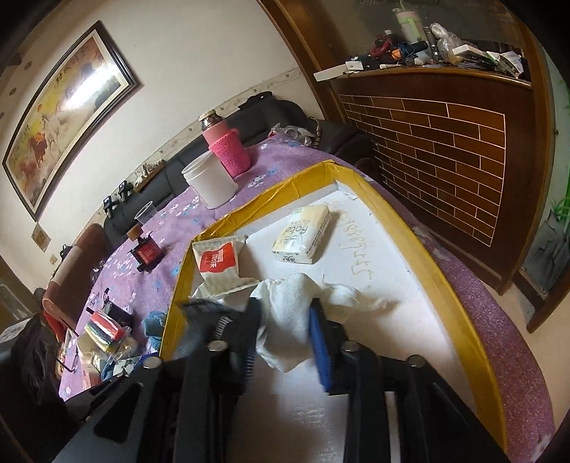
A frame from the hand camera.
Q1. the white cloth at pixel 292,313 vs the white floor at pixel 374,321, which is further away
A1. the white floor

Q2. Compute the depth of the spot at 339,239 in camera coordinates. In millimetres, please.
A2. roughly 214 millimetres

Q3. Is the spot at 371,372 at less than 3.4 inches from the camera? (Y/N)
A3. Y

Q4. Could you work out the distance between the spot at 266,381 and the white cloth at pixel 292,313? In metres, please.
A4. roughly 0.076 metres

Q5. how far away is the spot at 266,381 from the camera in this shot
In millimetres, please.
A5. roughly 141 millimetres

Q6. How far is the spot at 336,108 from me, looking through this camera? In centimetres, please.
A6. roughly 128.2 centimetres

